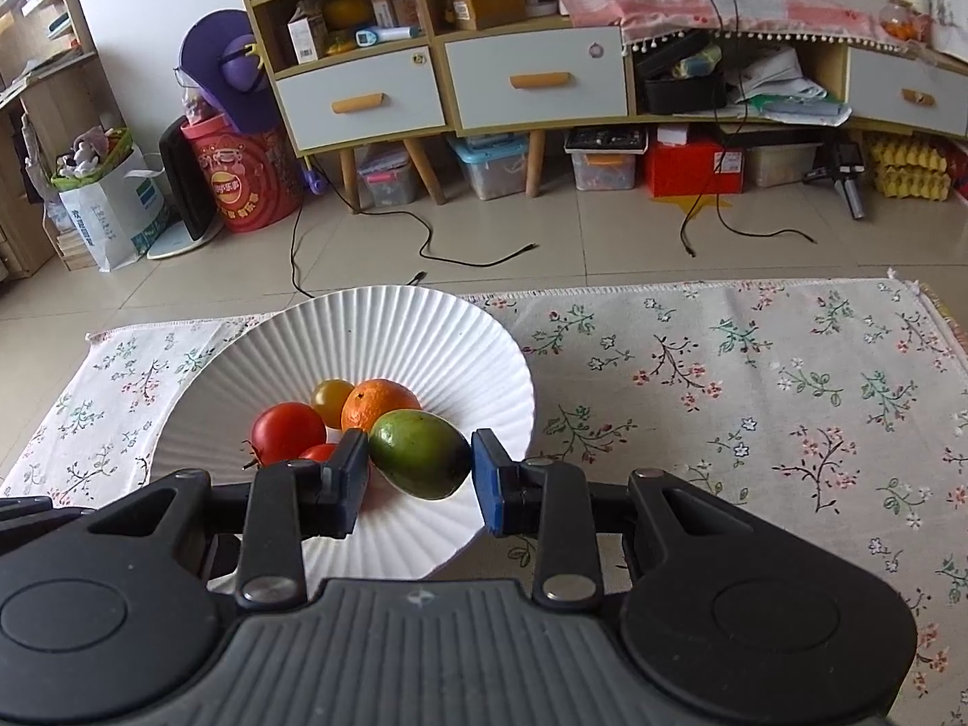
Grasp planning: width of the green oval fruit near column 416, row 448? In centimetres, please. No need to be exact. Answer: 3 cm.
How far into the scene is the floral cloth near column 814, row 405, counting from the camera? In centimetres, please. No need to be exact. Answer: 22 cm.
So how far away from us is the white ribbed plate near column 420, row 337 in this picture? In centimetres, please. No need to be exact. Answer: 29 cm.
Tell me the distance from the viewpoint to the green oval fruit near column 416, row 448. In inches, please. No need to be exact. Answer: 5 in.
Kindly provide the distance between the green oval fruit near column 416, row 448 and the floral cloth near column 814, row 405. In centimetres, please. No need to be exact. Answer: 23 cm.
